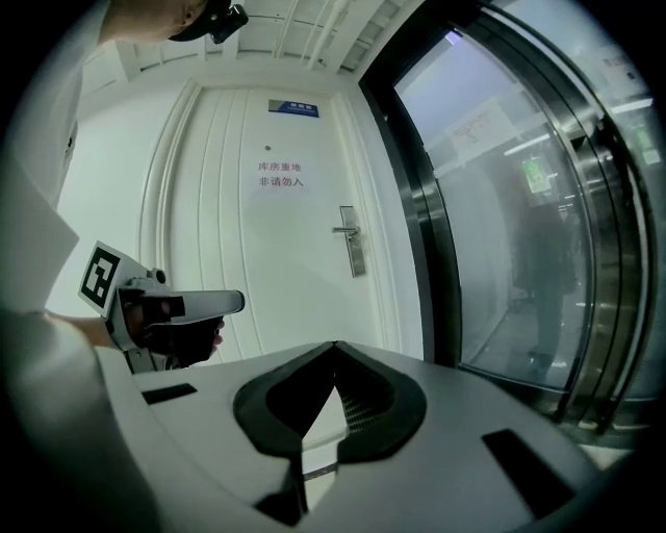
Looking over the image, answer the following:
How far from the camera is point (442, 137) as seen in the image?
61.1cm

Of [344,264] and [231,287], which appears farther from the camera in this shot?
[344,264]

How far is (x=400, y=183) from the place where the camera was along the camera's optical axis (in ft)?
2.77

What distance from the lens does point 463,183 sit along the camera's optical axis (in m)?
0.60

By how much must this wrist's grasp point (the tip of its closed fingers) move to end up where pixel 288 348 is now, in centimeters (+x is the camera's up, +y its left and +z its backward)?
(-27.3, 17.4, -44.9)

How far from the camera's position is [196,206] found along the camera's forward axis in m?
0.46

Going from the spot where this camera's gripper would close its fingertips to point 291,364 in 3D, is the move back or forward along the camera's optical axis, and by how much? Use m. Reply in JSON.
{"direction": "back", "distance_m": 0.032}

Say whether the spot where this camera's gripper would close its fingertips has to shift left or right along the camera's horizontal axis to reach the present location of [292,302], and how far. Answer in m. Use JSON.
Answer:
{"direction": "left", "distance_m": 0.155}

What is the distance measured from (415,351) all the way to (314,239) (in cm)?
82.4

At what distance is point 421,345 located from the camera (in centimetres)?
80.1

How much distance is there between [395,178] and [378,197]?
0.28m

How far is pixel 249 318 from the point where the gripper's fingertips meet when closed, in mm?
528

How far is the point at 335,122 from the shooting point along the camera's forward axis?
0.75 meters

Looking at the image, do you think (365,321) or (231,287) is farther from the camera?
(365,321)

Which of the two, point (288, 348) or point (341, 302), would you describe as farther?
point (341, 302)

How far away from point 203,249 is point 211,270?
8.3cm

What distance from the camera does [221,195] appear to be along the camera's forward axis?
50.2cm

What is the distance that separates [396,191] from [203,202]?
0.95 metres

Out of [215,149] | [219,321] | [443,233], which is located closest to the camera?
[219,321]

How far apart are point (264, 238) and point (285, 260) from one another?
0.12m

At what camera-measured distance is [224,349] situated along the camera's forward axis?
460 mm

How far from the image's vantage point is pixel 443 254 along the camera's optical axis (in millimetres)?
769

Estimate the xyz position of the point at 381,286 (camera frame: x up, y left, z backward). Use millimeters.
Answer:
(-103, -216, -709)

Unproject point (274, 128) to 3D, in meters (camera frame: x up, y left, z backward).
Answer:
(0.675, 0.301, -0.601)

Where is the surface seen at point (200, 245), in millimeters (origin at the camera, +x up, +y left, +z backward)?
(72, 489, -464)

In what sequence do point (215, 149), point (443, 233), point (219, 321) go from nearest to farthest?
point (219, 321) → point (215, 149) → point (443, 233)

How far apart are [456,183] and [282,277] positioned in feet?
3.10
